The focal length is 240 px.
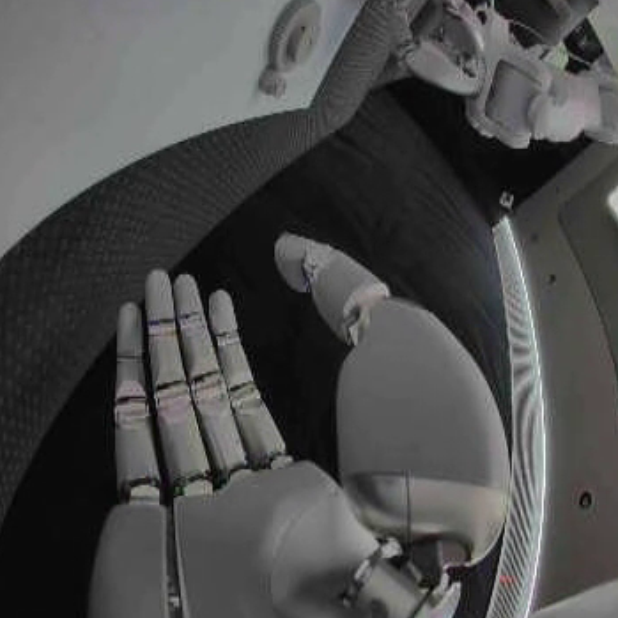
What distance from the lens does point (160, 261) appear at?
0.736 ft

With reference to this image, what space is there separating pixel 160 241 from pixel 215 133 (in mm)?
99

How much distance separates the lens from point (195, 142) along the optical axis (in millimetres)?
167

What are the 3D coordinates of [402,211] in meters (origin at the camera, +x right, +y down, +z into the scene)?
(0.546, -0.455, 1.296)

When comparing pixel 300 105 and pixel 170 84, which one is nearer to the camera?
pixel 170 84

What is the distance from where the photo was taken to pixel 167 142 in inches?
5.26

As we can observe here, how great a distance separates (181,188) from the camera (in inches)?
7.44

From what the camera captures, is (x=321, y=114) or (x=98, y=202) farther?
(x=321, y=114)

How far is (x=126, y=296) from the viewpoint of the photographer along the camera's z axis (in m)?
0.195

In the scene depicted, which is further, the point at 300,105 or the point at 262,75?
the point at 300,105

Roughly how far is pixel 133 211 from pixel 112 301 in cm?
7.8

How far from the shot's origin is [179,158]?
16.1cm

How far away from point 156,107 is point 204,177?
0.359ft

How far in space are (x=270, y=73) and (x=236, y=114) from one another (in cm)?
4.2

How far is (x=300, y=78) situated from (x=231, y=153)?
0.112 m

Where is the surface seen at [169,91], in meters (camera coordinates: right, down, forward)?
(-0.082, -0.106, 0.106)

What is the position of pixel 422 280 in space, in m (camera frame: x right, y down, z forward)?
(0.560, -0.116, 1.109)

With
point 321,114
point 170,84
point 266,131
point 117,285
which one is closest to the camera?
point 170,84

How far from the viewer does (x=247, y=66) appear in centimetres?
14.9

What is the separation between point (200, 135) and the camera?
0.548ft

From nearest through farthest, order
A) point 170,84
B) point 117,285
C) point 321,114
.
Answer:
1. point 170,84
2. point 117,285
3. point 321,114

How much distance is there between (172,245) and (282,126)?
7.75 inches

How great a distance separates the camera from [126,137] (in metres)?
0.099
